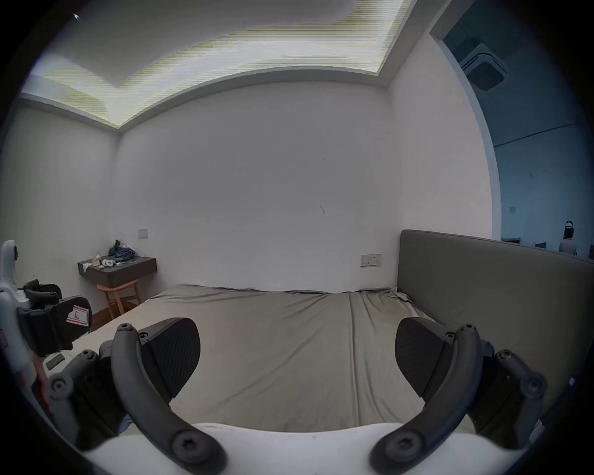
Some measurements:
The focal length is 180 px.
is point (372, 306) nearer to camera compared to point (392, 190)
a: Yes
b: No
a
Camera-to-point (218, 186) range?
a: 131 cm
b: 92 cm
a
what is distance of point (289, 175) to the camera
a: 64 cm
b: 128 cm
b
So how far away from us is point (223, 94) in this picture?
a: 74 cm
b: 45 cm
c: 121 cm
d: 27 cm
c
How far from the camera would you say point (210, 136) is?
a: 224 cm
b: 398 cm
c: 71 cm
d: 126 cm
d
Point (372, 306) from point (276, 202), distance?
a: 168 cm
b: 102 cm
b
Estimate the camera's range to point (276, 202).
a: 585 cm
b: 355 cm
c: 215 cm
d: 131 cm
d
